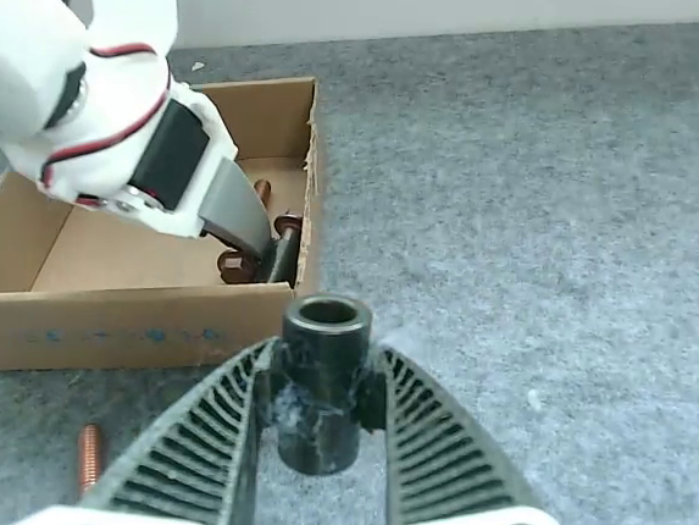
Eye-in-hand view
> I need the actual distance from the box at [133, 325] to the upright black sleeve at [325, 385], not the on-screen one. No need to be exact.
15 centimetres
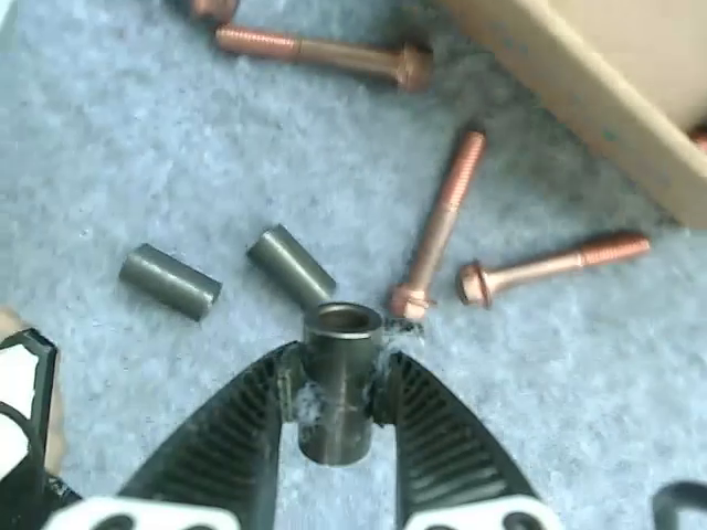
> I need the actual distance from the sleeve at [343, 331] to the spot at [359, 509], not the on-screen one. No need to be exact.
15 centimetres
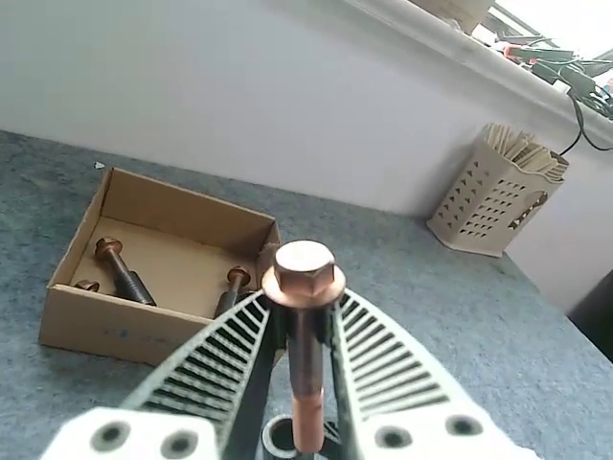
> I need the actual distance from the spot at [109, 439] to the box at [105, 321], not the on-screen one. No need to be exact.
21 centimetres
